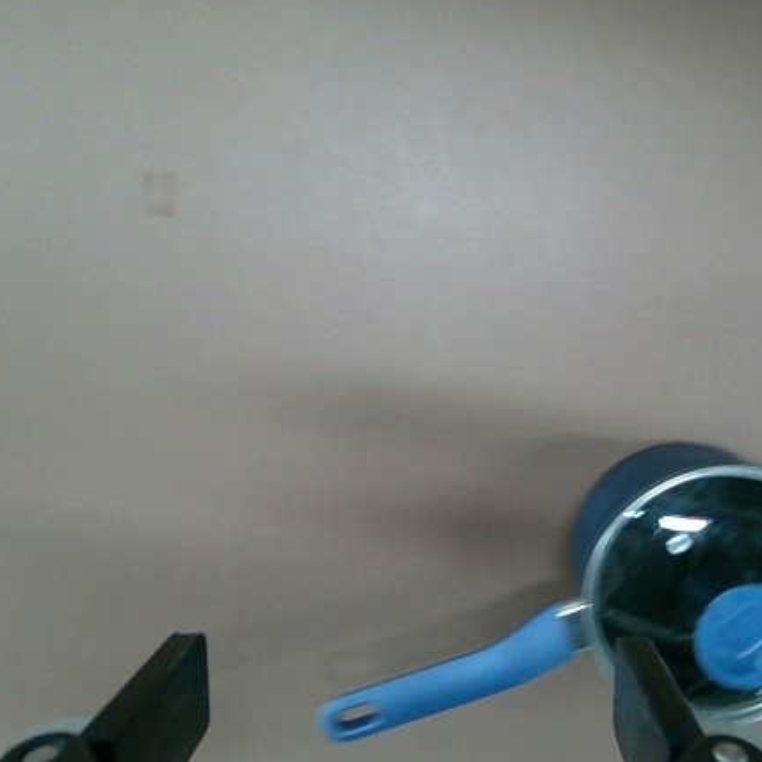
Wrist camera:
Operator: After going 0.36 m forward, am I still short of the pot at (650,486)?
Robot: No
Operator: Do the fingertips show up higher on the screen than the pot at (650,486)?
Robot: No
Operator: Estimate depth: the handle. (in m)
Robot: 0.419
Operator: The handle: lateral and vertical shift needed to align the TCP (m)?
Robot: 0.007 to the right, 0.138 down
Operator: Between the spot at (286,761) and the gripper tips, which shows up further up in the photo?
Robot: The gripper tips
